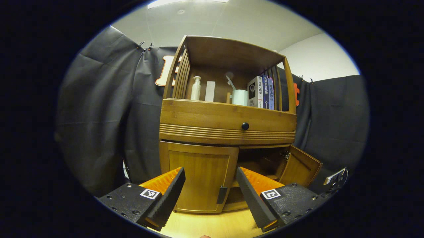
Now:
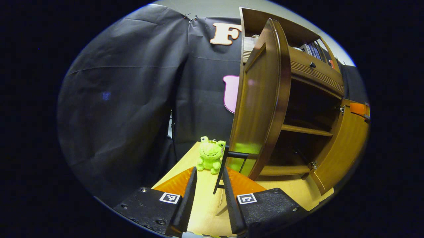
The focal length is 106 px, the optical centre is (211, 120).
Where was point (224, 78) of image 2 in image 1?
hidden
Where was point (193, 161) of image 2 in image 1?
hidden
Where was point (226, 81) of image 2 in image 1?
hidden
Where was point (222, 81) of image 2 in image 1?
hidden
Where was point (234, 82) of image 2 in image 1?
hidden
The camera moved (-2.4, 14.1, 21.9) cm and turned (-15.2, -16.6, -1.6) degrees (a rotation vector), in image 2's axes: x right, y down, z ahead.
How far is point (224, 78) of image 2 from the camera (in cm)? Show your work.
Match in image 1: hidden, so can't triangulate
Depth ~ 72.4 cm
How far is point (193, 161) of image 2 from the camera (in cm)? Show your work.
Match in image 1: hidden, so can't triangulate
Depth ~ 66.7 cm
